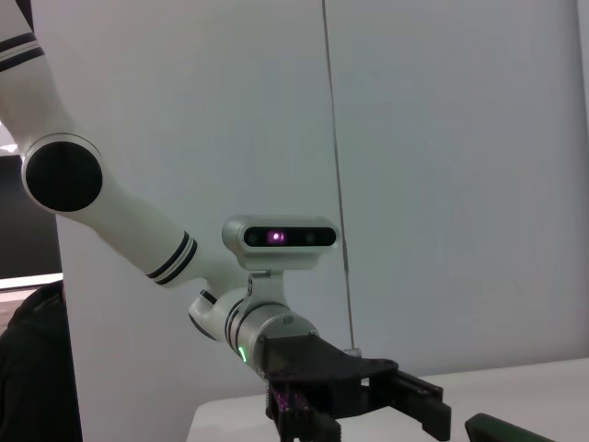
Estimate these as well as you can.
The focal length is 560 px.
The 3D distance between the surface at (x=164, y=75) and the surface at (x=489, y=298) comes to 534 millimetres.
The surface at (x=125, y=401) sits 743 millimetres from the camera.
Seen from the camera, the surface at (x=349, y=178) lies at a depth of 755 millimetres.
From the lens, the surface at (x=477, y=319) is about 787 millimetres away.
distance from the surface at (x=125, y=401) to the surface at (x=349, y=178) is roughly 421 millimetres
The photo places the surface at (x=164, y=75) at a depth of 720 millimetres.
The distance separating the surface at (x=384, y=348) and the surface at (x=492, y=178) is roughly 280 millimetres.
